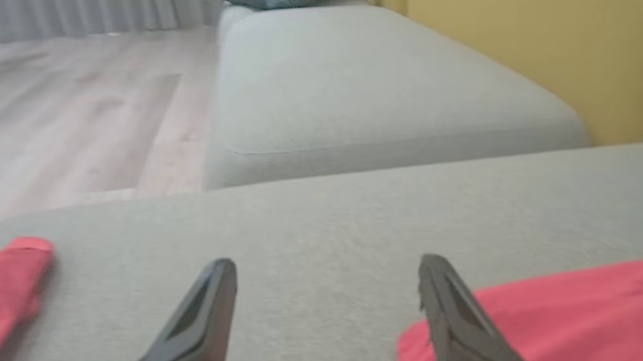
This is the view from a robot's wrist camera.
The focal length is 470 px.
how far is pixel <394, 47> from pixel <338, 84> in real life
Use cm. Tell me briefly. distance from pixel <338, 84> to pixel <394, 47> is roughly 28.0 centimeters
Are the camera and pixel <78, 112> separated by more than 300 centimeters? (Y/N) N
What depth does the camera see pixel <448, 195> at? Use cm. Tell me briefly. The depth of pixel <448, 195> is 39.8 centimeters.
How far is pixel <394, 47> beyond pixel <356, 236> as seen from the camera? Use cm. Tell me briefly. The extra depth of pixel <394, 47> over pixel <356, 236> is 62.7 centimeters.
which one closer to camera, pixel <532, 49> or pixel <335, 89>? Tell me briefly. Of pixel <532, 49> and pixel <335, 89>, the camera is closer to pixel <335, 89>.
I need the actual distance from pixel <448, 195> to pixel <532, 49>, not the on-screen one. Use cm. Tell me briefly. The distance separating pixel <448, 195> and pixel <532, 49> is roughly 61.1 centimeters.
